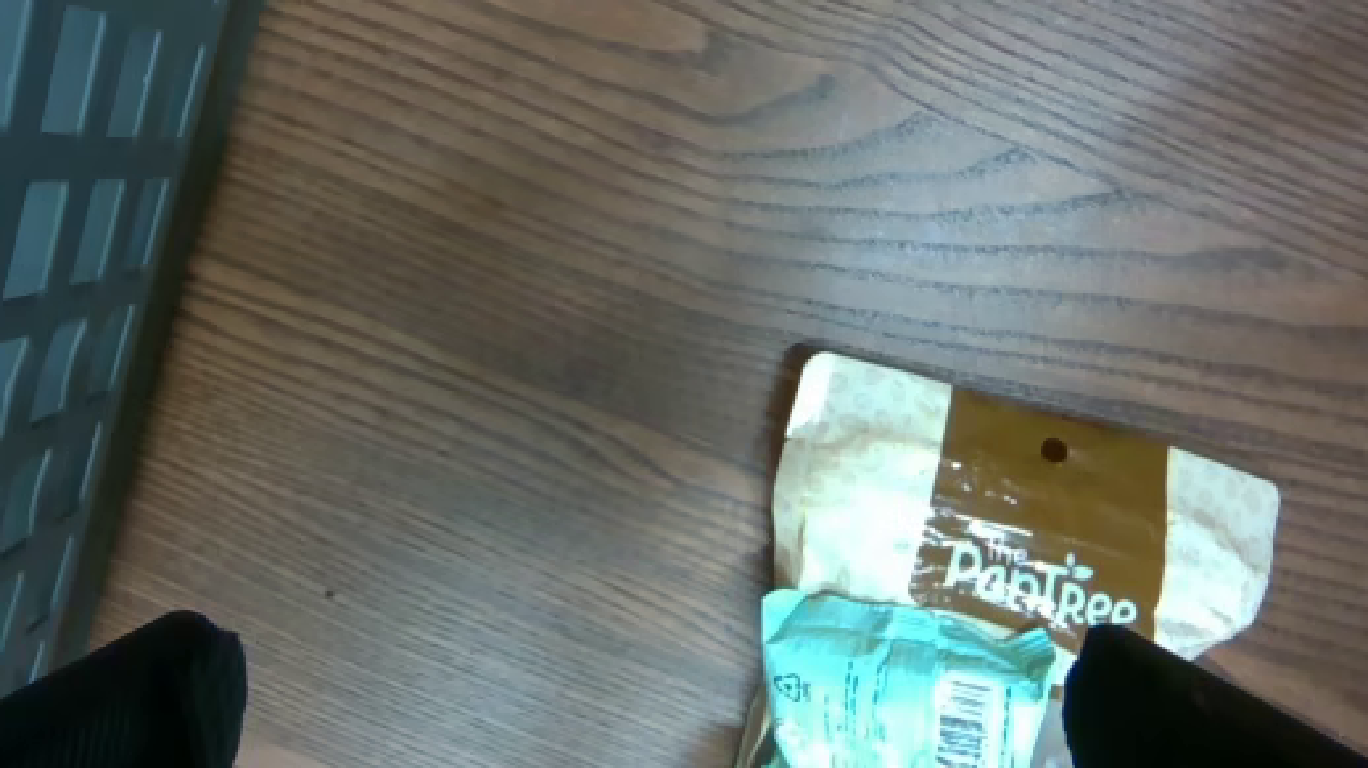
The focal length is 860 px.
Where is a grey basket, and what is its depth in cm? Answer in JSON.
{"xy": [14, 43], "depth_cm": 15.1}
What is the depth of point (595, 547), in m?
0.29
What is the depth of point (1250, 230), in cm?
25.5
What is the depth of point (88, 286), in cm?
20.6
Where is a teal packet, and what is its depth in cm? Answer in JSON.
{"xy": [907, 698], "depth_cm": 23.6}
